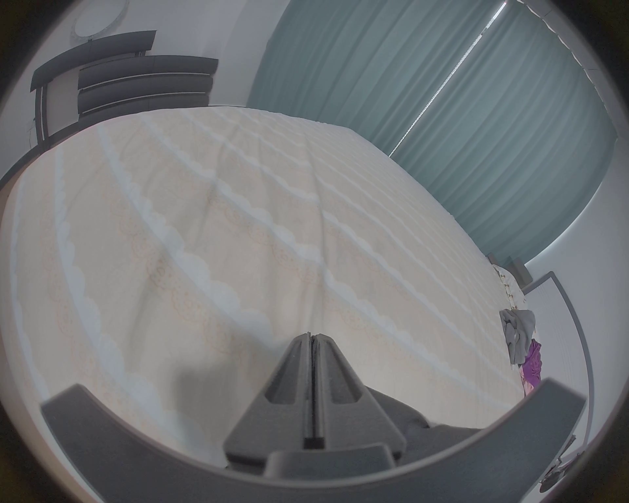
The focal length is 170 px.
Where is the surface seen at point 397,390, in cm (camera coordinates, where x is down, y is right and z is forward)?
(12.3, 7.4, 11.5)

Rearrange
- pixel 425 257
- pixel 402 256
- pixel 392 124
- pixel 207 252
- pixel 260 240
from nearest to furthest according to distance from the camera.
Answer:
pixel 207 252, pixel 260 240, pixel 402 256, pixel 425 257, pixel 392 124

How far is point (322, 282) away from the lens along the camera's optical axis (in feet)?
0.478

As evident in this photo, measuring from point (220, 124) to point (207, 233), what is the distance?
0.264 m

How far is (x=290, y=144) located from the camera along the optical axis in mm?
308

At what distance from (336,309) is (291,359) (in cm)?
7.4

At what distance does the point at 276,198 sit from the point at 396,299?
0.180 m

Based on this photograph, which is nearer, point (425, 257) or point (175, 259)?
point (175, 259)

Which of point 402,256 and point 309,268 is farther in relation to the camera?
point 402,256

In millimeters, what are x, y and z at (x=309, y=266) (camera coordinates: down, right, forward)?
(13, -4, 149)

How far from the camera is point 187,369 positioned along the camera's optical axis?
0.068 m

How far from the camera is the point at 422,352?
0.153 metres

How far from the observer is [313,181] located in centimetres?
24.4

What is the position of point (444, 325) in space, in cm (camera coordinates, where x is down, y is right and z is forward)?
(10.7, 19.0, 19.9)

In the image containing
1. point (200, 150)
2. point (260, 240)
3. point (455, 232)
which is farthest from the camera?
point (455, 232)

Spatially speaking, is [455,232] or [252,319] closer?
[252,319]

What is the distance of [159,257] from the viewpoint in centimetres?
9.2

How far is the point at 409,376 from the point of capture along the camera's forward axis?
0.129 metres

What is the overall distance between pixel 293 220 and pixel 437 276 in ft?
0.911

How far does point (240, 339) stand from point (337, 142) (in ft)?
1.945

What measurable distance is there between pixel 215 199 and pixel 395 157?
1.543 meters

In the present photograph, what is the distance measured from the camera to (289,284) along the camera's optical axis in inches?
5.15

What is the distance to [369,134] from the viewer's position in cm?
126.0
